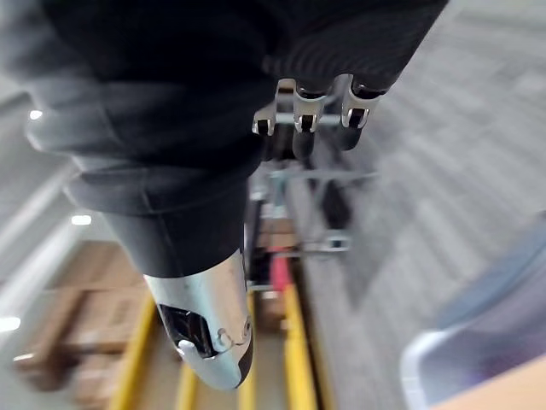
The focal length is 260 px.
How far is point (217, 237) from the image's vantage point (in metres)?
0.07

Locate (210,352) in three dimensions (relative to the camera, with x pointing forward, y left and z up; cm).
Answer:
(8.7, 1.9, -4.6)

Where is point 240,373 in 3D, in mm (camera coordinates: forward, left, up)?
(99, 10, -61)

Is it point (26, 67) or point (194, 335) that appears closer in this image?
point (26, 67)

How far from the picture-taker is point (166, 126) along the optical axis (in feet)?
0.16

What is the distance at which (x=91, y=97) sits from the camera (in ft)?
0.14

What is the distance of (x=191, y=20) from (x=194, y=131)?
0.02 metres

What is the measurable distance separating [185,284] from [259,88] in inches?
2.11

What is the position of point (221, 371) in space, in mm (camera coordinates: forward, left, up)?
(90, 16, -55)

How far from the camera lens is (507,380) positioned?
0.15 meters

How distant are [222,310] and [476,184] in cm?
95.4

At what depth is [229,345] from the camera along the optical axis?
0.09 meters

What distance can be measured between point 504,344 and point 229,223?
251mm

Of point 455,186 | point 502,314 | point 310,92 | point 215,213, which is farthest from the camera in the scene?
point 455,186

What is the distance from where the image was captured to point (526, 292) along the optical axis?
7.45 inches

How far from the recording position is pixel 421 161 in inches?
37.17

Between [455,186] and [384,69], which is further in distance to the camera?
[455,186]

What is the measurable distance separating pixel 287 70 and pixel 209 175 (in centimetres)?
3.2

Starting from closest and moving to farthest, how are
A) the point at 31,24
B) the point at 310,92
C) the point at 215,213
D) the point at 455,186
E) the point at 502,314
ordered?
the point at 31,24 → the point at 215,213 → the point at 310,92 → the point at 502,314 → the point at 455,186

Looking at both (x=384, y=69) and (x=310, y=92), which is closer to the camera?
(x=384, y=69)

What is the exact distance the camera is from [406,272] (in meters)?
0.99

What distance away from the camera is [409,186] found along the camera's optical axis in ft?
3.23

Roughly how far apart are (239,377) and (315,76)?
0.11 metres
